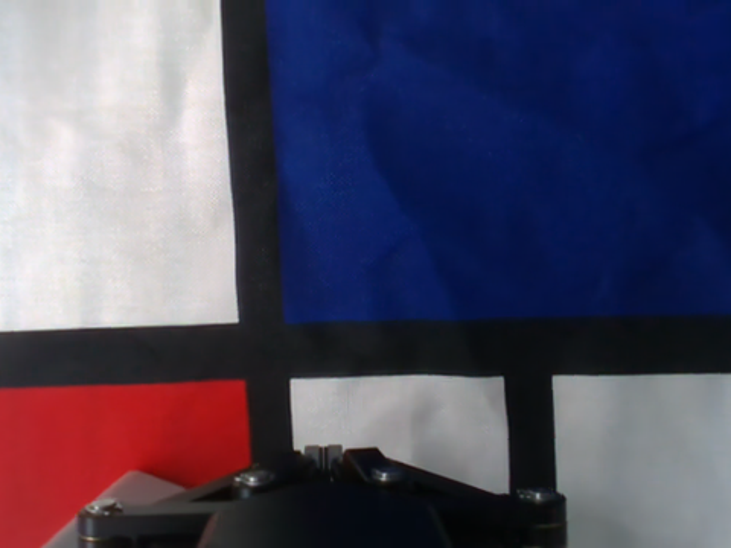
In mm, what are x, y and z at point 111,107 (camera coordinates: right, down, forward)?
(-116, -76, 309)

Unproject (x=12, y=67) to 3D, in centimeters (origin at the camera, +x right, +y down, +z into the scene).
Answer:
(-16.3, -9.5, 31.1)

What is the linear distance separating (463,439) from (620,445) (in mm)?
67

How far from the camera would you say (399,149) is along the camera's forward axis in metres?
0.30

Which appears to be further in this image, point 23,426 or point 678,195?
point 23,426

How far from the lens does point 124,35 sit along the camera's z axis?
30.8cm

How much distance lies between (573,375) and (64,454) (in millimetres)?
236

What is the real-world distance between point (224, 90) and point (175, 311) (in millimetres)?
103

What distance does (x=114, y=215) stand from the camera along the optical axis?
0.31 meters

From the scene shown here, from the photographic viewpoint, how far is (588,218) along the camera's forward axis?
0.992 ft

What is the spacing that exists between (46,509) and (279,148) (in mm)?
203

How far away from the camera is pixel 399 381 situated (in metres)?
0.31

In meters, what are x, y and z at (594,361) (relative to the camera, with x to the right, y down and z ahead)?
(0.100, 0.038, 0.306)

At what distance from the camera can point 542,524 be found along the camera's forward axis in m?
0.13

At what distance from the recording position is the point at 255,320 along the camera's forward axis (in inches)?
12.27

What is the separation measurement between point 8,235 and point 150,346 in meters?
0.09

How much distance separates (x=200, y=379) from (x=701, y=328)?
22.1 centimetres

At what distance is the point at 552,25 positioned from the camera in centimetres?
29.8

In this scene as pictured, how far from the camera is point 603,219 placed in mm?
302
